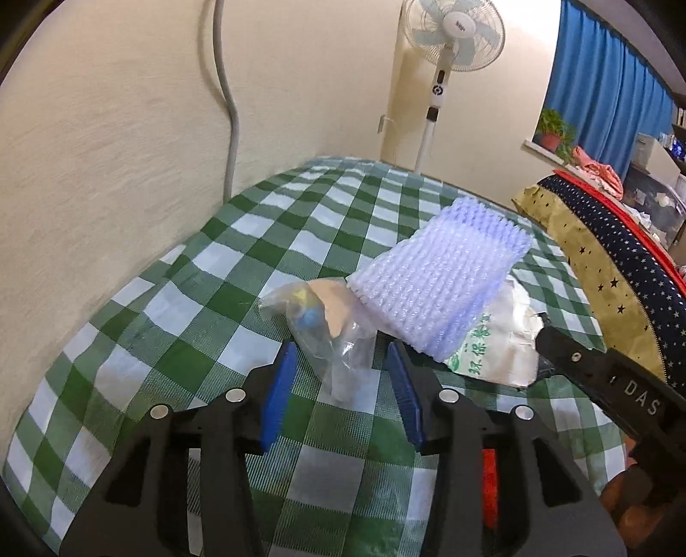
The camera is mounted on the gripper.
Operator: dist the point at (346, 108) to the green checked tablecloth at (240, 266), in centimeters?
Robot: 53.1
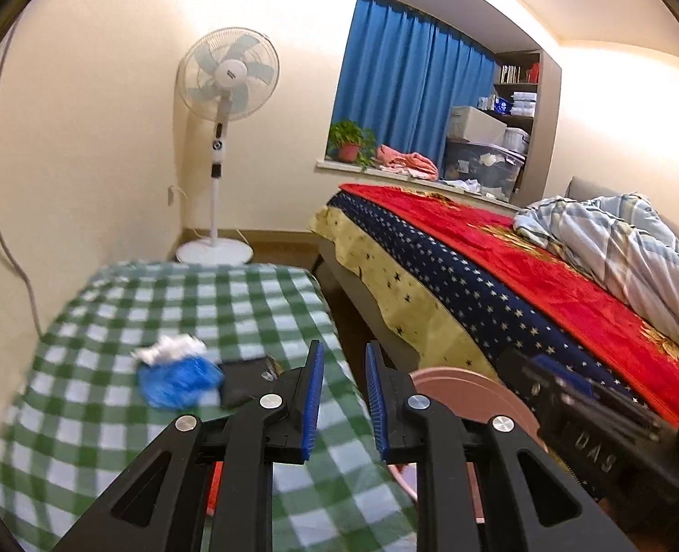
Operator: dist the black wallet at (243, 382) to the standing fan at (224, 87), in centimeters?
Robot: 110.0
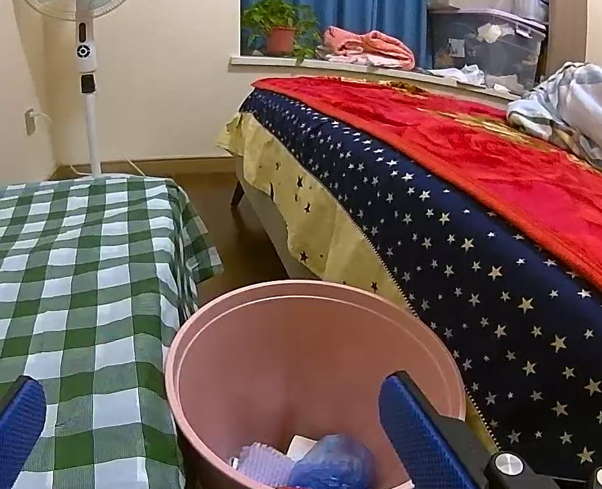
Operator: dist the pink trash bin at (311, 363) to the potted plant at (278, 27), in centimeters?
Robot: 168.6
